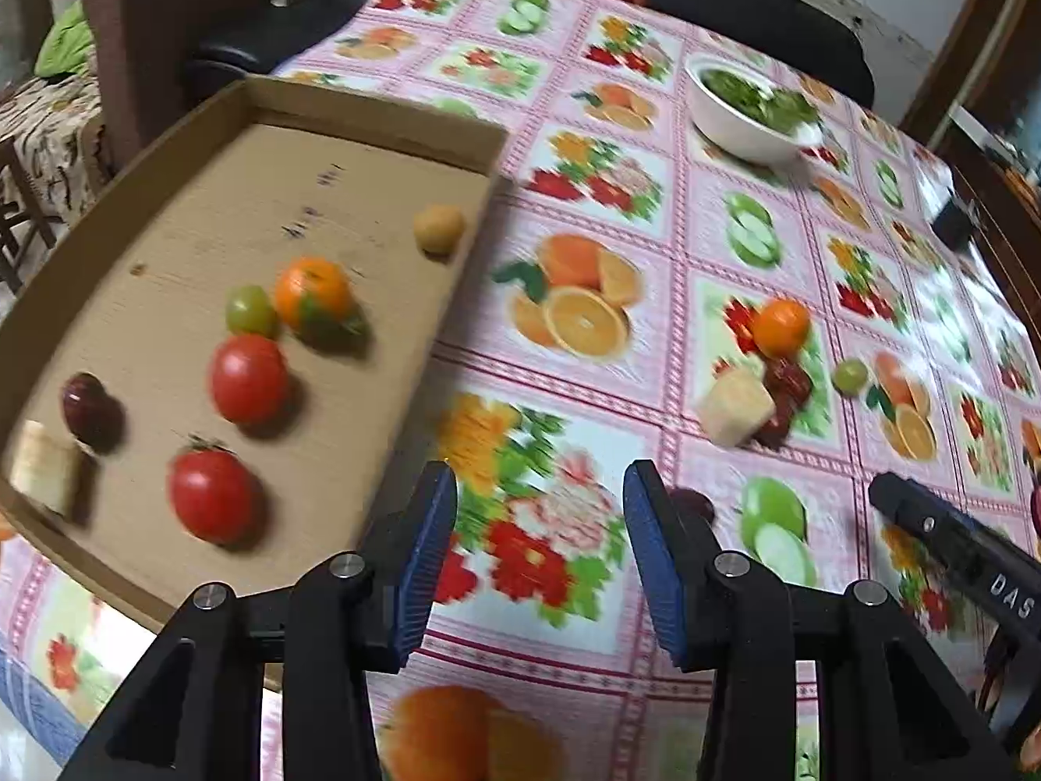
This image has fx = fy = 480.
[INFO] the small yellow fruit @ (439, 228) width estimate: 3 centimeters
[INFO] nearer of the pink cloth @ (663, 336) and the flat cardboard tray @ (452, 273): the flat cardboard tray
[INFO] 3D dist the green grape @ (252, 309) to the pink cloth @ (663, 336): 20 centimeters
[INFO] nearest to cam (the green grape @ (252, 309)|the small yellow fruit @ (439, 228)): the green grape
